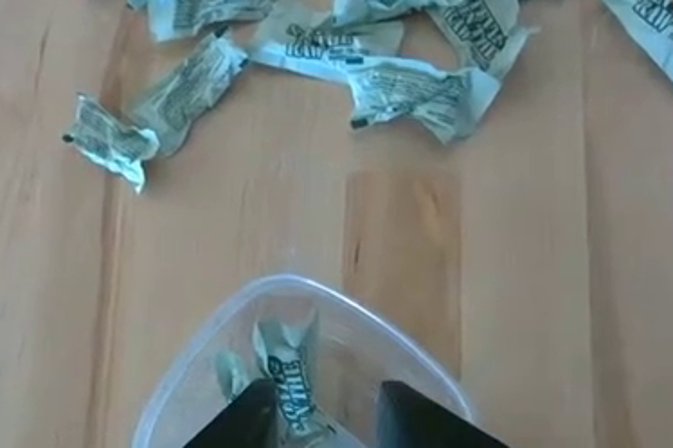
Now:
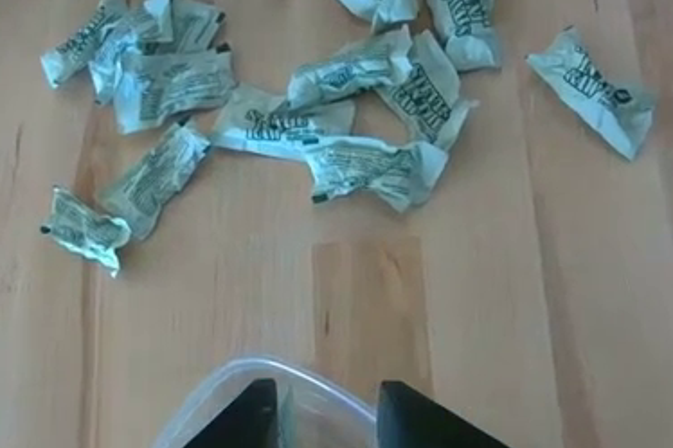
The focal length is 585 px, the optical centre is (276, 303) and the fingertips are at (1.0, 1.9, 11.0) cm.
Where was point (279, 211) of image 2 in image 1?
[315, 134]
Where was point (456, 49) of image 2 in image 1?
out of view
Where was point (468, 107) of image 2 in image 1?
[527, 34]
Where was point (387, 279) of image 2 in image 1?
[424, 214]
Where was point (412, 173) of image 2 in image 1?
[461, 102]
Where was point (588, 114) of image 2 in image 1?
[654, 50]
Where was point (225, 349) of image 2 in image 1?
[250, 272]
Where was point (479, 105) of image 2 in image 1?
[539, 32]
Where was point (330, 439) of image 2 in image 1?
[352, 372]
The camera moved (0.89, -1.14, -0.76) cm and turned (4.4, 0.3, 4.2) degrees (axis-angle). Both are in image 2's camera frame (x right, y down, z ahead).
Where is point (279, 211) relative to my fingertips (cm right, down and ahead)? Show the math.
Match in image 1: (315, 134)
Lens distortion: small
Corrected for the turn = (315, 134) rotated by (-4.4, -0.3, -4.2) degrees = (301, 179)
Shift in y = 179 - 211 = -32 px
Pixels from centre = 179 - 303 = -124 px
Depth = (focal length * move down - pixels from centre * move ahead) / shift = (585 * (-1.14) - (-124) * (-0.76)) / (-32) = (-666.9 - 94.24) / (-32) = -761.14 / (-32) = 23.8 cm
Right of the camera = (x - centre x) * depth / focal length = (279 - 276) * 23.8 / 585 = 0.1 cm
Down from the camera = (y - centre y) * depth / focal length = (211 - 303) * 23.8 / 585 = -3.7 cm
Offset = (right, down, depth) - fingertips = (0.1, -3.7, 23.8) - (1.0, 1.9, 11.0) = (-0.9, -5.6, 12.8) cm
Between the fingers? no
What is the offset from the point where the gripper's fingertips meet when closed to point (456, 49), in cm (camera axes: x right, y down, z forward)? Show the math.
Match in image 1: out of view, so can't triangulate
Depth ~ 23.7 cm
Right of the camera = (x - centre x) * depth / focal length = (456 - 276) * 23.7 / 585 = 7.3 cm
Down from the camera = (y - centre y) * depth / focal length = (49 - 303) * 23.7 / 585 = -10.3 cm
Offset = (right, down, depth) - fingertips = (7.3, -10.3, 23.7) - (1.0, 1.9, 11.0) = (6.3, -12.2, 12.7) cm
Between the fingers? no
